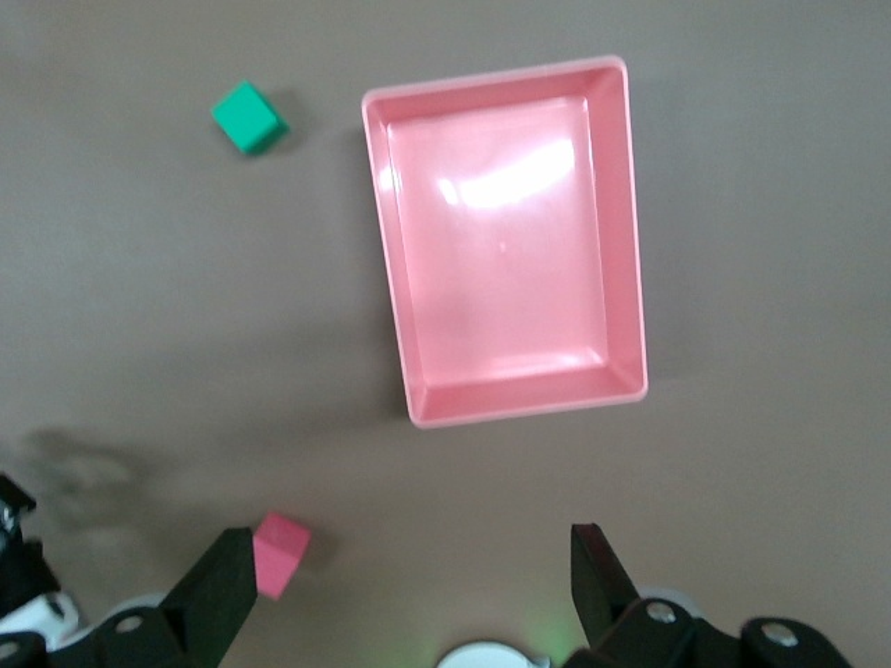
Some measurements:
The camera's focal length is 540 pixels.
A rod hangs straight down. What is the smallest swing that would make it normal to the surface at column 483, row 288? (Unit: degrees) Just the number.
1
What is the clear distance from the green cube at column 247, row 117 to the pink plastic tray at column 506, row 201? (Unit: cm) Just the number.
9.0
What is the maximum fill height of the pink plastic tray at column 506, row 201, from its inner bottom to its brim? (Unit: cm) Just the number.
9.5
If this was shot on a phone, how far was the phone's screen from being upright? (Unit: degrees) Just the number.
79
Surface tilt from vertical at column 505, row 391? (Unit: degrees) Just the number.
4
